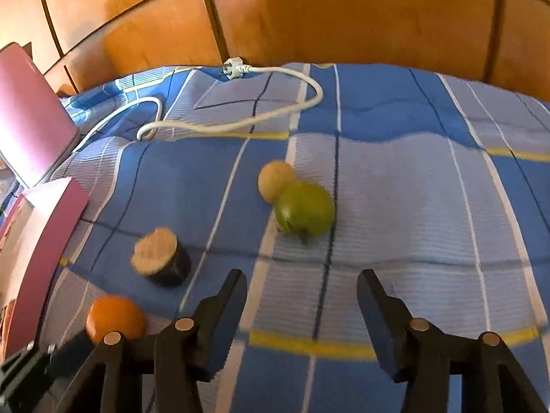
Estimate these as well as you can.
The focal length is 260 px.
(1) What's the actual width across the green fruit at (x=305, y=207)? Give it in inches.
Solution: 1.3 inches
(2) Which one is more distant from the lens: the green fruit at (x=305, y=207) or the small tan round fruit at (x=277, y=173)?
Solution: the small tan round fruit
